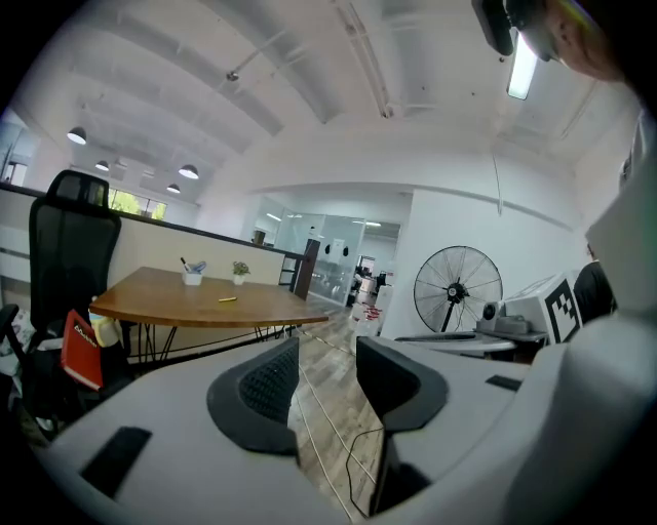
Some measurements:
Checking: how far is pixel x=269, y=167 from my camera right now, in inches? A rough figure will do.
around 113 inches
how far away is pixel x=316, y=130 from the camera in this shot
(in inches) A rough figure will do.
around 95 inches
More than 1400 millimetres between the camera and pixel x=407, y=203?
yes
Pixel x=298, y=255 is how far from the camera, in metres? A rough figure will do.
around 1.98 metres
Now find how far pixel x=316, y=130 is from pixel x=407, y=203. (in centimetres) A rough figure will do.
around 256 centimetres
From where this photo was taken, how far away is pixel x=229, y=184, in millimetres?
around 3600 millimetres
